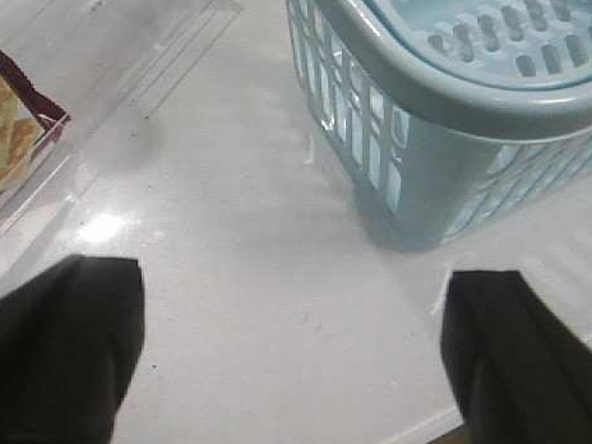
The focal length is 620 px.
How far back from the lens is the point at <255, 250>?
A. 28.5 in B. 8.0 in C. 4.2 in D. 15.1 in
D
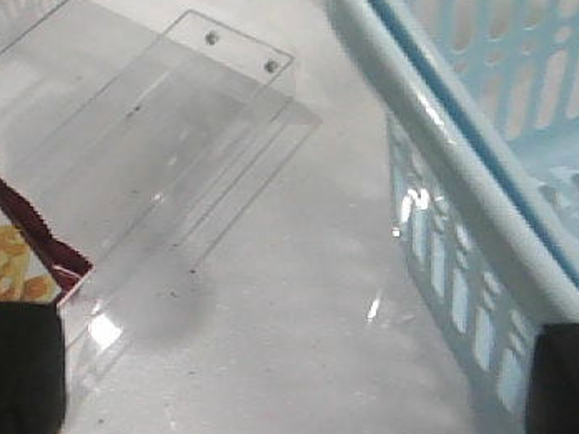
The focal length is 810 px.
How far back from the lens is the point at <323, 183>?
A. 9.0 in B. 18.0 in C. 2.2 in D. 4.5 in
B
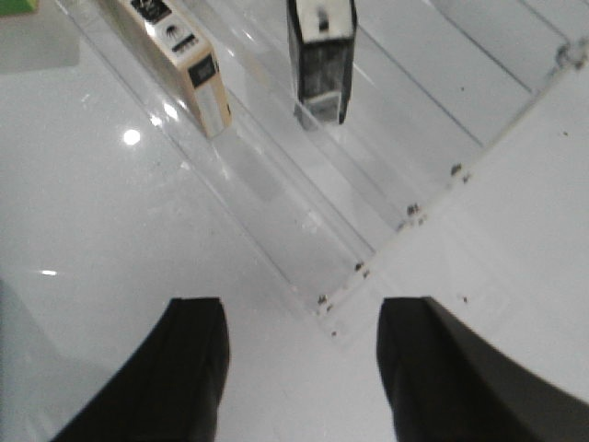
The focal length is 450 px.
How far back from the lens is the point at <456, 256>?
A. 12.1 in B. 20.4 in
A
